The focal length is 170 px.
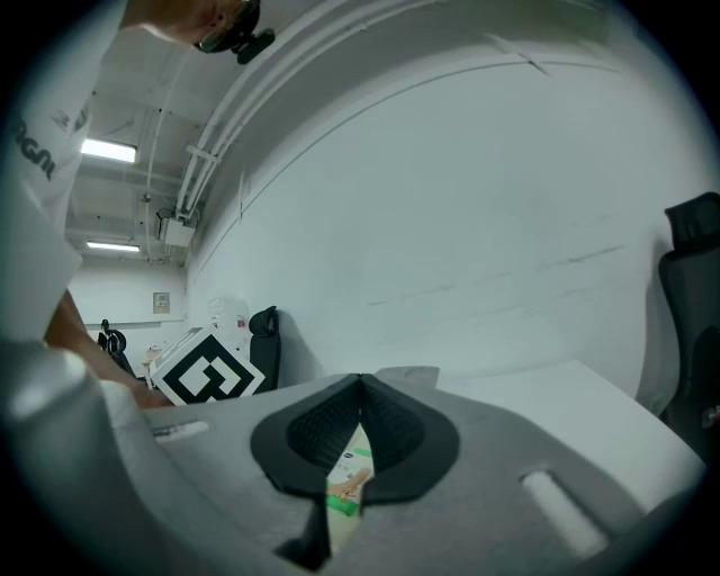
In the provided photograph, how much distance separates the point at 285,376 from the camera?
953mm

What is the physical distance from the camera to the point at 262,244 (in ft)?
3.67

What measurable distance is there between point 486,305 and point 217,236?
8.951ft

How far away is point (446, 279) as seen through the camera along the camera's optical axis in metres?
0.54

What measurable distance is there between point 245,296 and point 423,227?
4.527ft

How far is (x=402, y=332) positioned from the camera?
60.9 centimetres

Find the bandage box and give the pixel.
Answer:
(347, 486)

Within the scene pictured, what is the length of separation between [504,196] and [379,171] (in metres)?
0.51

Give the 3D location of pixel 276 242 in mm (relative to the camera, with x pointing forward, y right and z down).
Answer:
(1027, -564, -304)

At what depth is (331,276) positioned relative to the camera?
2.565 ft

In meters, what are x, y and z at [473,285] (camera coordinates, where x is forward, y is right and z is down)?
(0.494, 0.360, -0.011)

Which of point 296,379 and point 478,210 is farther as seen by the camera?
point 296,379

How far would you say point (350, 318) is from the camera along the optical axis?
72.3 centimetres

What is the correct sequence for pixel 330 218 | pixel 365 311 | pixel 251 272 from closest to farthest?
pixel 365 311, pixel 330 218, pixel 251 272

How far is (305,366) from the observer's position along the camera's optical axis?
0.86 meters

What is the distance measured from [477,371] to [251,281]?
1.47 meters

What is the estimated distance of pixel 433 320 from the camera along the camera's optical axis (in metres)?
0.55

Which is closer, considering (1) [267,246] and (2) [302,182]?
(2) [302,182]
